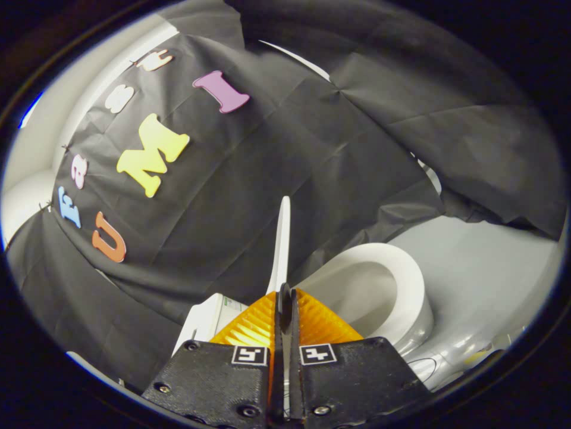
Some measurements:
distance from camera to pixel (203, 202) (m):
0.92
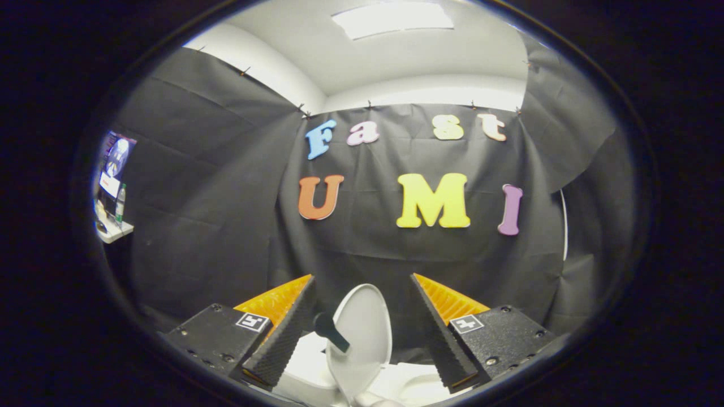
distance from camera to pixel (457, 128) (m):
1.01
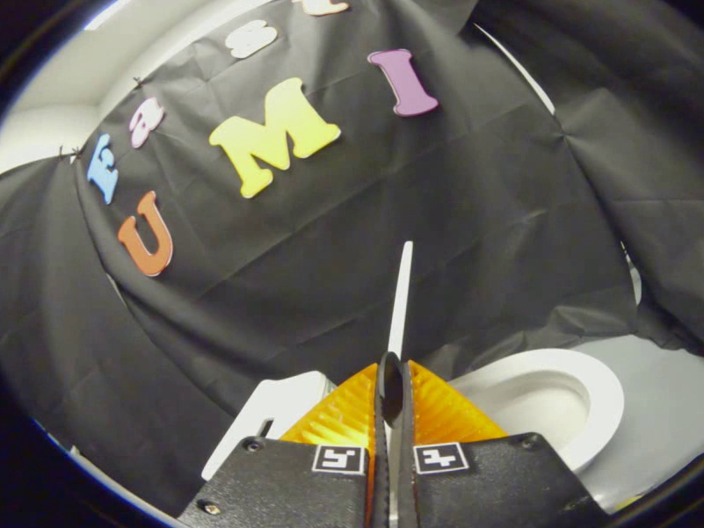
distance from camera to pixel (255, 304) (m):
1.06
